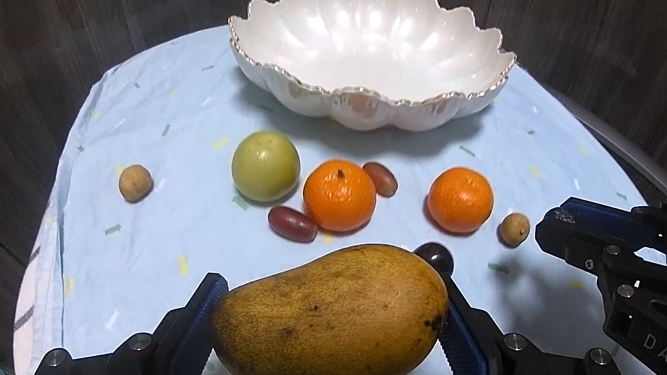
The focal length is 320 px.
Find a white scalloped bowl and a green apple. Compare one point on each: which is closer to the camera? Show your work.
White scalloped bowl: pixel (370, 59), depth ≈ 34.7 cm
Green apple: pixel (265, 163), depth ≈ 20.0 cm
Compare the depths: 20.0 < 34.7
Closer to the camera: green apple
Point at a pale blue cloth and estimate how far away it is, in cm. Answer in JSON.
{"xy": [174, 111], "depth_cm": 28.9}
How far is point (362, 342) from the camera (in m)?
0.078
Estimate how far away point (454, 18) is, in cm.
33.2
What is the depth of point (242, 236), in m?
0.205
